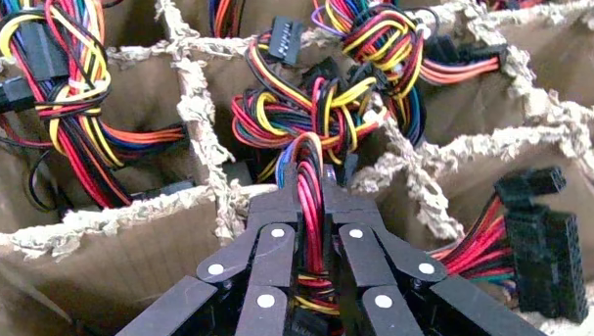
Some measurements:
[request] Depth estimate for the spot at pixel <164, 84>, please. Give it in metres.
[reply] Looks like 0.222 m.
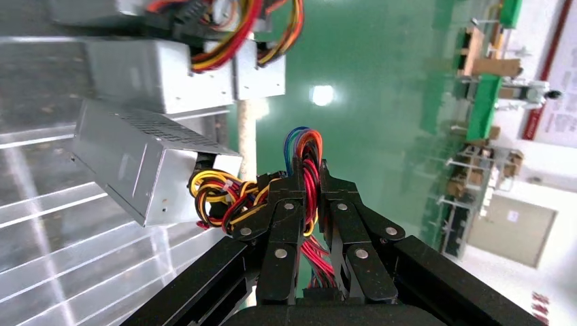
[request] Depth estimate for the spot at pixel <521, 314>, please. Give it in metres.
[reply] Looks like 0.070 m.
